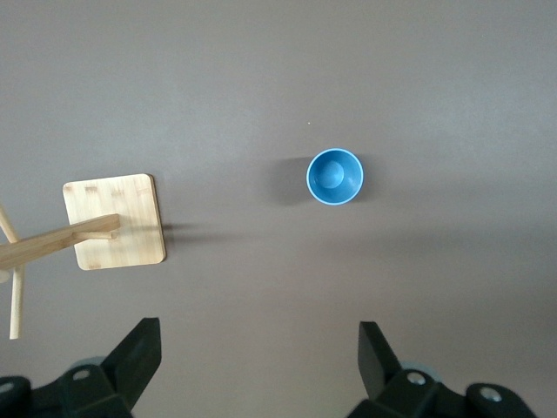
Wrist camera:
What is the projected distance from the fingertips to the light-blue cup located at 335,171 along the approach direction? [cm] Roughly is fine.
41 centimetres.
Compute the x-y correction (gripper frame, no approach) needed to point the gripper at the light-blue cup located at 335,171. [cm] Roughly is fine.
Move 10 centimetres right and 9 centimetres up.
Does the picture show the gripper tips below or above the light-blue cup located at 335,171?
The gripper tips appear below the light-blue cup located at 335,171 in the picture.
